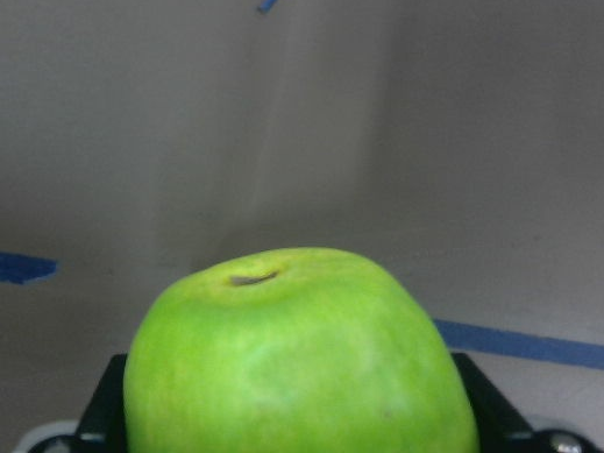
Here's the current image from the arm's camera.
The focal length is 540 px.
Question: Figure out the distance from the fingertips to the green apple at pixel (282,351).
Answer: 3.5 cm.

